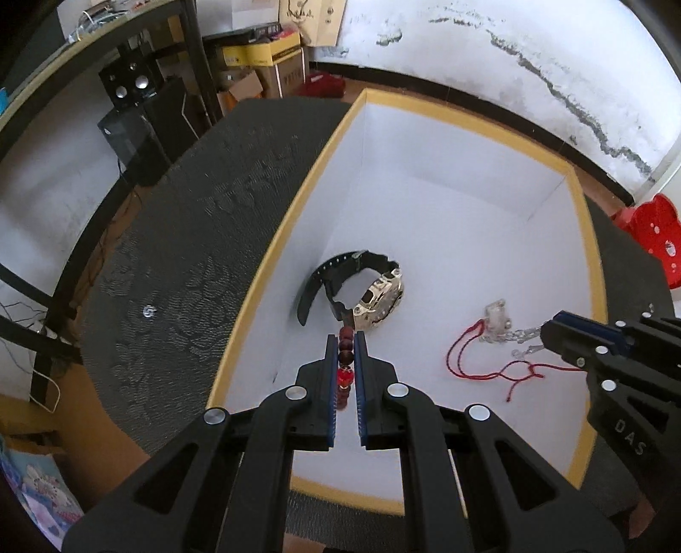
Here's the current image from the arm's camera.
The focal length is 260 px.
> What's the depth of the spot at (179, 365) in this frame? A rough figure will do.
Around 21 centimetres.
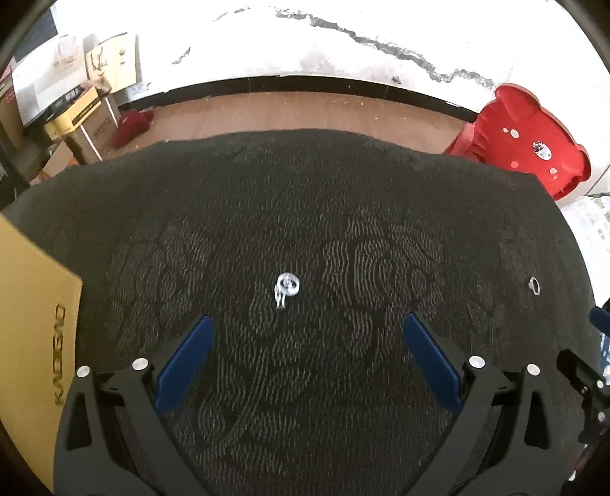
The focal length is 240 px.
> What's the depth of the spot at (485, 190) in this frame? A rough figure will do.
Around 20 centimetres.
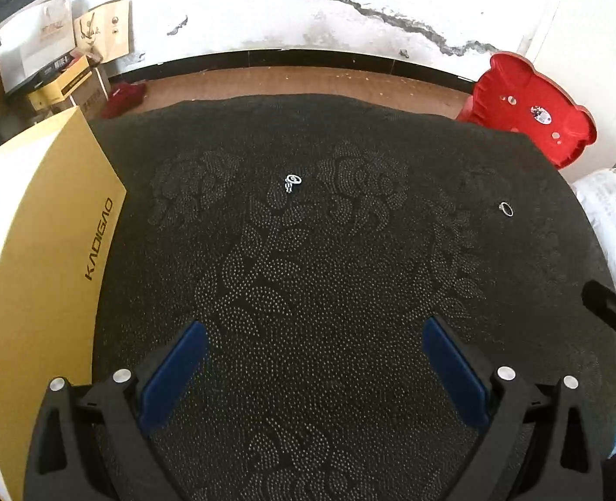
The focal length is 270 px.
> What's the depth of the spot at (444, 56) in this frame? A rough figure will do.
Around 109 centimetres.
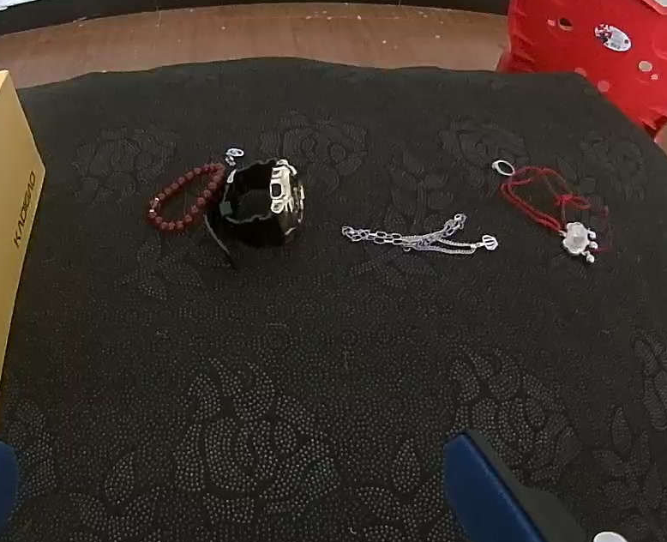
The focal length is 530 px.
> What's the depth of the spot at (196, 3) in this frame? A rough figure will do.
Around 149 centimetres.
